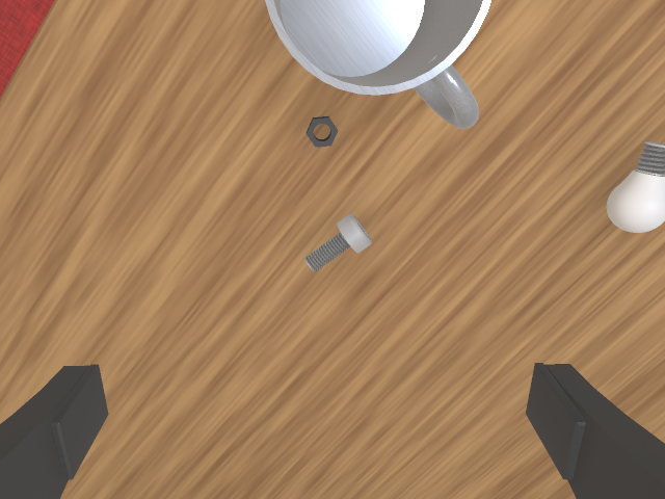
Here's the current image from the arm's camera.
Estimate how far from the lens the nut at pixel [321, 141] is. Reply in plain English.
Around 0.294 m.

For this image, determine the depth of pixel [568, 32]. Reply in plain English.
0.290 m or so.

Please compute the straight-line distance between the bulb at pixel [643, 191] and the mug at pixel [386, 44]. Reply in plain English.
Around 0.169 m.

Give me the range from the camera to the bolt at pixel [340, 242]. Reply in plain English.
0.310 m or so.

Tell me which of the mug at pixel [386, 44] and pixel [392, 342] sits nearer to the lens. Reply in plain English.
Looks like the mug at pixel [386, 44].

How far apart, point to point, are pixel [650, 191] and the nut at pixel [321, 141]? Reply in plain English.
Somewhere around 0.189 m.

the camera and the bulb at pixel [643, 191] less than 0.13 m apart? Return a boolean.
False

